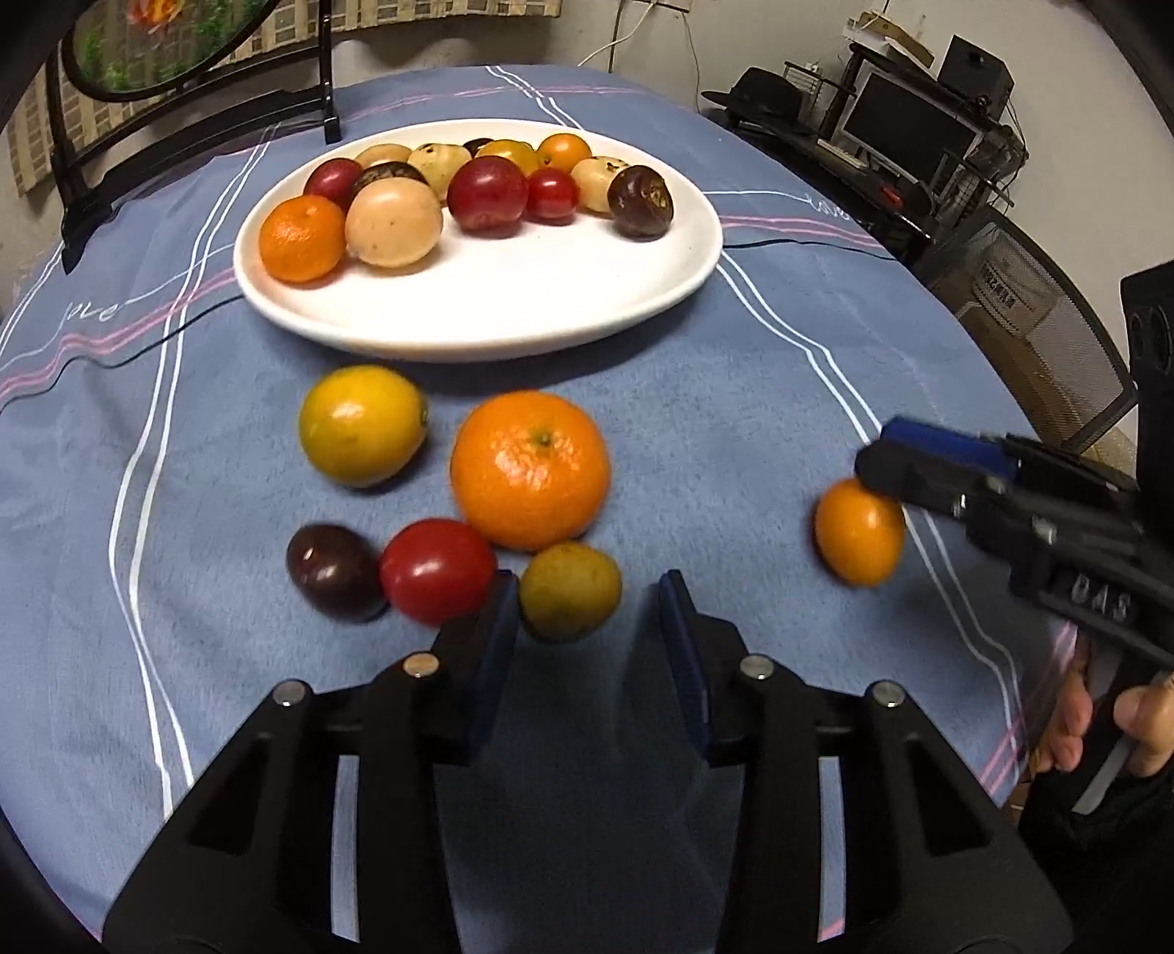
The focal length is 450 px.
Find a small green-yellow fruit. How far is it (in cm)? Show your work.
Position in the image: (569, 591)
Edge pixels: (548, 549), (590, 633)
Size in pixels = sqrt((590 - 548)^2 + (633 - 549)^2) = 94 px
Actual size ≈ 2.5 cm
Distance = focal length * actual size / size in pixels = 450 * 2.5 / 94 = 12.0 cm
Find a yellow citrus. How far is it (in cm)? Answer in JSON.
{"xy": [362, 426], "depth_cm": 11.7}
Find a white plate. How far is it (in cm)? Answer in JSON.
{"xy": [514, 316], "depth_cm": 18.3}
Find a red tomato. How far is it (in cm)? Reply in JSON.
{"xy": [437, 569], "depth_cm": 10.3}
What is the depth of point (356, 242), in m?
0.16
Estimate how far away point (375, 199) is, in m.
0.16
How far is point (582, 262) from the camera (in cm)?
21.1
